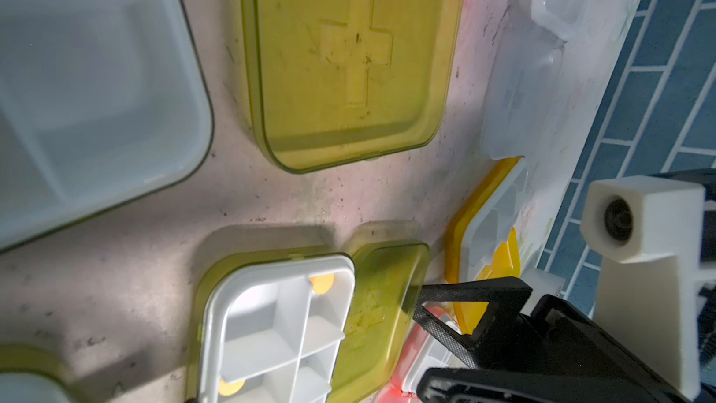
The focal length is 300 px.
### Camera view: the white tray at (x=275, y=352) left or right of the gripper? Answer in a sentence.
Relative to the end effector, the white tray at (x=275, y=352) falls on the left.

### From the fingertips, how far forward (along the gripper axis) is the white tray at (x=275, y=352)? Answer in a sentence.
The gripper's remaining advance to be level with the white tray at (x=275, y=352) is 1.9 cm.

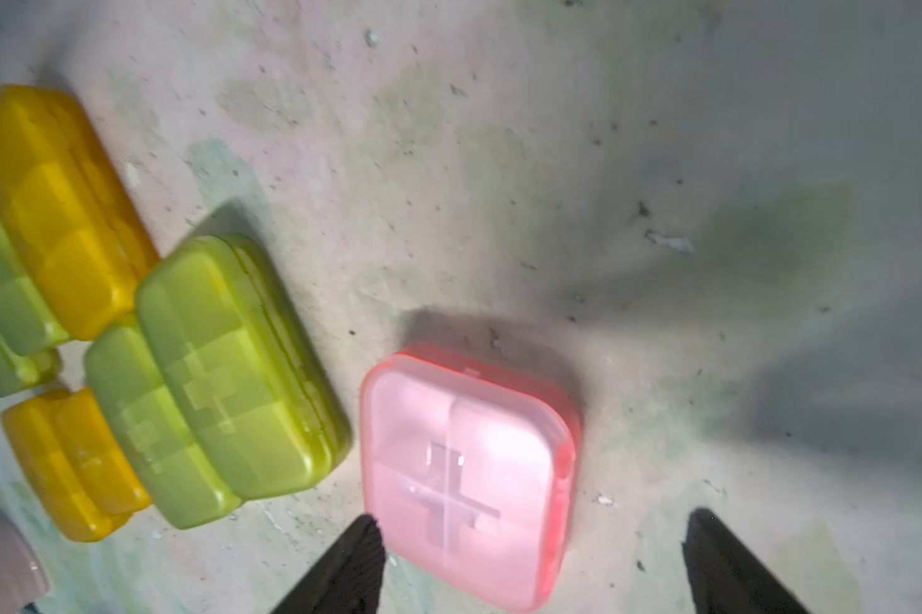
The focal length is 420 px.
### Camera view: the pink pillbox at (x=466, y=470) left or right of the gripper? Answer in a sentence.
Relative to the end effector, the pink pillbox at (x=466, y=470) falls on the left.

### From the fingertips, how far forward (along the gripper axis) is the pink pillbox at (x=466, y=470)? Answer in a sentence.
The gripper's remaining advance to be level with the pink pillbox at (x=466, y=470) is 2.8 cm.

